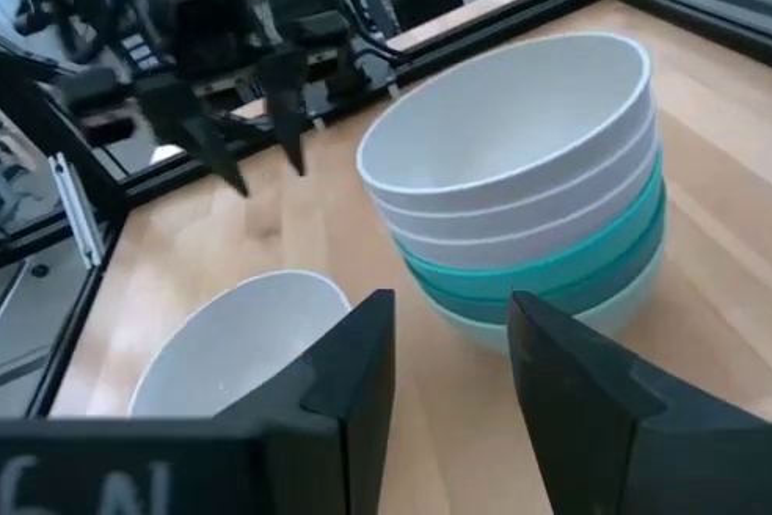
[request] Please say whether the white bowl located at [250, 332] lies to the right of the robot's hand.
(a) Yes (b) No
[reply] b
